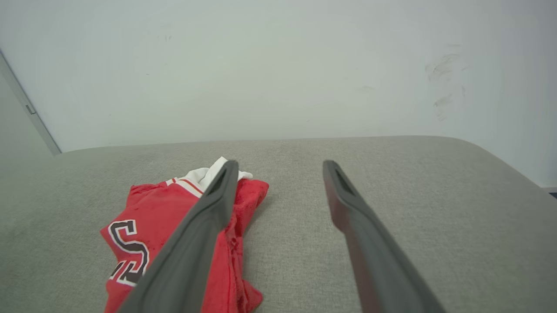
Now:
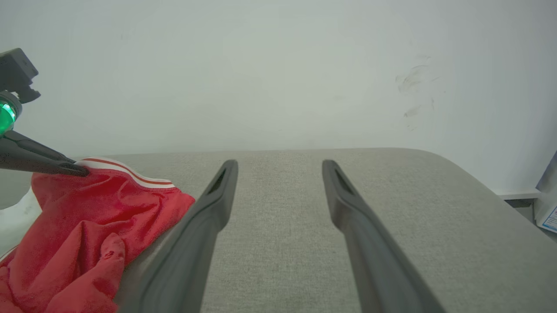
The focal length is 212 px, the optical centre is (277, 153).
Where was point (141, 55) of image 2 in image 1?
[183, 54]
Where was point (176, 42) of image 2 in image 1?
[215, 41]
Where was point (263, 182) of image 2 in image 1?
[298, 164]
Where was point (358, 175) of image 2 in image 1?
[388, 158]
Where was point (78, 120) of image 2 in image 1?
[127, 114]
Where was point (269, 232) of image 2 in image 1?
[308, 203]
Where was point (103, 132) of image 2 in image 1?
[148, 124]
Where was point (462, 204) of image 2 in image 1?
[491, 184]
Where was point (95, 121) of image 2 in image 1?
[141, 115]
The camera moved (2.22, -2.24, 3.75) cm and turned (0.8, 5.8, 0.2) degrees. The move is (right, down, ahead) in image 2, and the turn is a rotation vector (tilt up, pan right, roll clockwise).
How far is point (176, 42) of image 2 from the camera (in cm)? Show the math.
Same point in image 1: (215, 41)
Lens distortion: small
With the camera's turn undone = (215, 41) rotated by (-0.8, -5.8, -0.2) degrees = (191, 41)
Shift in x = 191 − 176 = 15 px
Pixels from centre = 191 − 277 = -86 px
Depth = (focal length × move right − pixels from centre × move ahead) ÷ shift = (212 × 2.22 − (-86) × 3.75) ÷ 15 = (470.64 − (-322.5)) ÷ 15 = 793.14 ÷ 15 = 52.9 cm
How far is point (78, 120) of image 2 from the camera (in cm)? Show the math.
Same point in image 1: (127, 114)
Lens distortion: too large to triangulate
Estimated depth ≈ 63.7 cm
